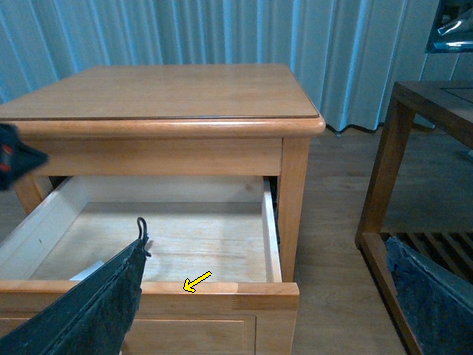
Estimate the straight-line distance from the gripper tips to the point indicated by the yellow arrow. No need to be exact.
Around 183 mm
